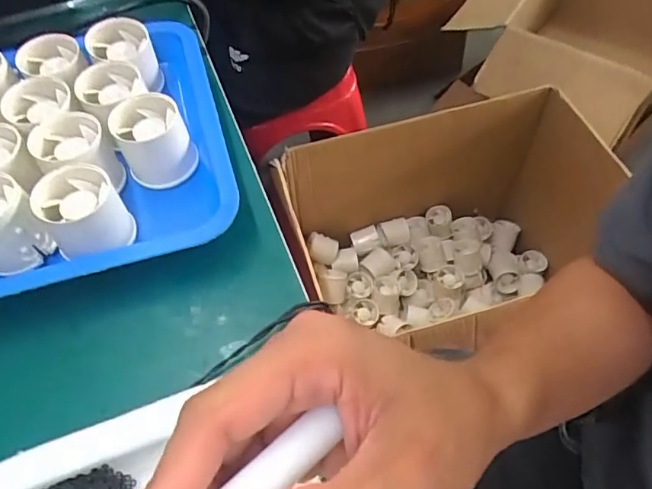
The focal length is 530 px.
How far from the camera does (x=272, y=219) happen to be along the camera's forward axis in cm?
39.5

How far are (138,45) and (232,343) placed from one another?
0.284m

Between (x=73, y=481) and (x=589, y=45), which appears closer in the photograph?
(x=73, y=481)

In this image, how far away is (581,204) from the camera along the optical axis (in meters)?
1.121

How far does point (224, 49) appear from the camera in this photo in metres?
0.746

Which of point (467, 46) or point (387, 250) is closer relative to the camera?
point (387, 250)

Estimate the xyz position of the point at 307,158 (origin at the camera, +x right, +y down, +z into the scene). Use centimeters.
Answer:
(-3.1, -14.1, 86.9)

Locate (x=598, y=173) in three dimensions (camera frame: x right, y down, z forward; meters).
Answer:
(0.567, -0.148, 1.100)

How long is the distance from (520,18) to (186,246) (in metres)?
1.245

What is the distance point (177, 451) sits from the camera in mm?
160

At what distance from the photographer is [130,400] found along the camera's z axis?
13.08 inches

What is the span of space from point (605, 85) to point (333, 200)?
2.419 ft

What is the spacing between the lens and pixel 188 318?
0.355 m

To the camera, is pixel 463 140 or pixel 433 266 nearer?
pixel 463 140

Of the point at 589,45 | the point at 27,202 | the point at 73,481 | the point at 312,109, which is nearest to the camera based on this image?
the point at 73,481

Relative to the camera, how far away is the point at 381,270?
105.3 centimetres

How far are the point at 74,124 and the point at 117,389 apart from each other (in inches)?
7.87

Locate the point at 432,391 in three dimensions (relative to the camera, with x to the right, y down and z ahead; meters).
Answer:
(0.038, 0.053, 0.191)

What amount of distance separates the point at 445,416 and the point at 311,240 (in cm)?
86.6

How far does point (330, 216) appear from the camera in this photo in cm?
102.6

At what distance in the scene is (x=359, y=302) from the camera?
100.5 centimetres

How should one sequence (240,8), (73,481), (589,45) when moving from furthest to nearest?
(589,45), (240,8), (73,481)

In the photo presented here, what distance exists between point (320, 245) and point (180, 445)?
891mm
